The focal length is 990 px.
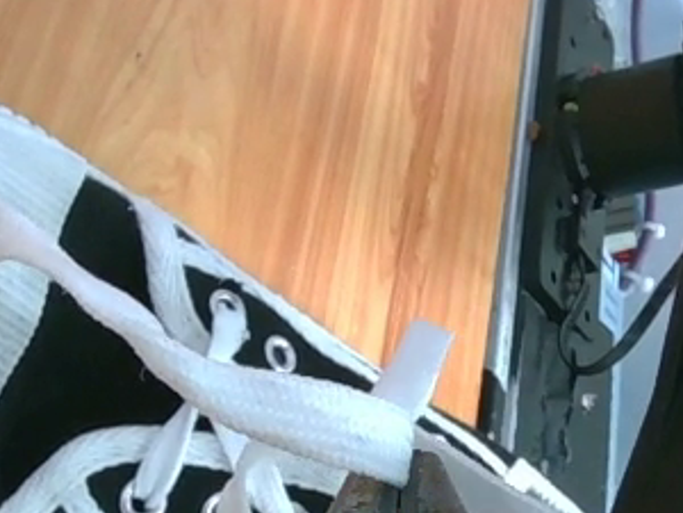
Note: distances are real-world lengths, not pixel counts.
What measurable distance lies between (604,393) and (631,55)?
245mm

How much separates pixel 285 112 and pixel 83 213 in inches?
5.51

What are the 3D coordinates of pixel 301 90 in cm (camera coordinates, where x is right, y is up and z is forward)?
(-1.2, 5.3, 32.8)

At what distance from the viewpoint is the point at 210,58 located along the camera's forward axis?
293 mm

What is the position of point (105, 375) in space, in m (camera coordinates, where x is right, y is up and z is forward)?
(-0.044, -0.022, 0.186)

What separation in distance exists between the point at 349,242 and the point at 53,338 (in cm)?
16.7

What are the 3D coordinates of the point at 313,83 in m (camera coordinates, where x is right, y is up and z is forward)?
(-0.009, 0.056, 0.333)

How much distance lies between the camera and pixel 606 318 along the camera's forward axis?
50.2 centimetres

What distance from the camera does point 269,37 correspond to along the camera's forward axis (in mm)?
318

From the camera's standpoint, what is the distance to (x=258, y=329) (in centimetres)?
20.5

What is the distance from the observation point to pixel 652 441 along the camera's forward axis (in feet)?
0.471

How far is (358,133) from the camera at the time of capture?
351 mm

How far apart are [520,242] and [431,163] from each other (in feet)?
0.252

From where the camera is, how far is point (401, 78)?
0.382 m

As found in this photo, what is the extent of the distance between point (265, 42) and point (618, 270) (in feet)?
0.918

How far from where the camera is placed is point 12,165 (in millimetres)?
179

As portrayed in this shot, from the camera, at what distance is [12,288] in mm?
174
